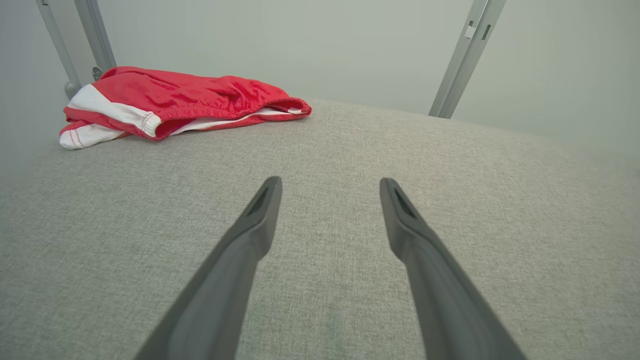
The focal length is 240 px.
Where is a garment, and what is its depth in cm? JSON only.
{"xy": [152, 104], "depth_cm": 28.5}
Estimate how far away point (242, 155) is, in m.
0.259
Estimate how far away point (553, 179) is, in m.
0.292
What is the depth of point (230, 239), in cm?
7.4
